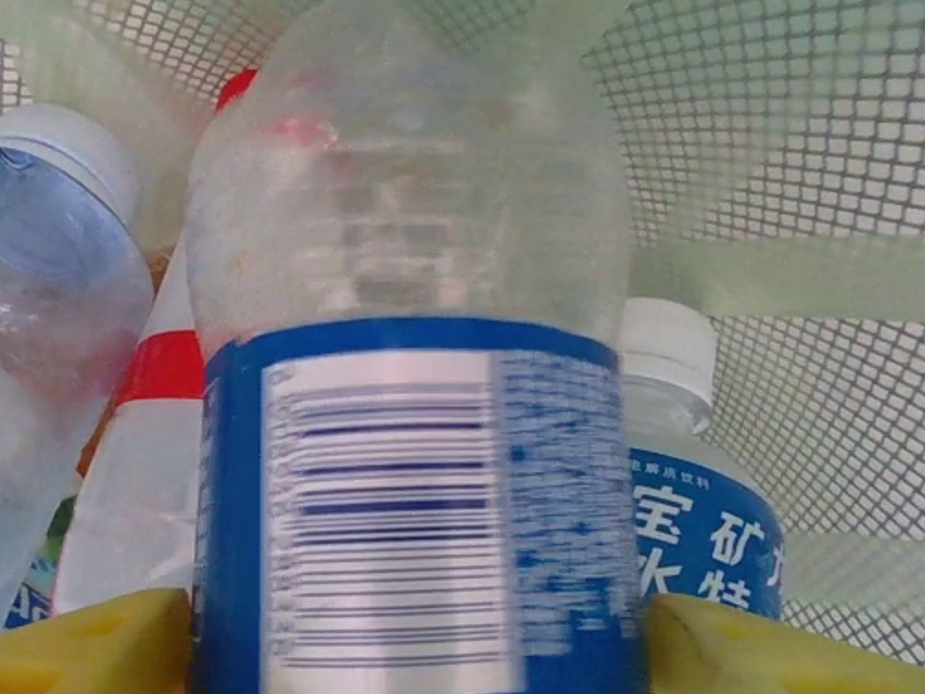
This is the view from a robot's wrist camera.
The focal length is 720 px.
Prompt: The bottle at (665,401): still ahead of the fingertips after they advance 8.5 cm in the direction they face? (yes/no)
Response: no

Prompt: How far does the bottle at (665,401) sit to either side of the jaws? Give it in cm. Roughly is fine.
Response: 5 to the right

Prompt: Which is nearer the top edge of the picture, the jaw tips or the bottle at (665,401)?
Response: the bottle at (665,401)

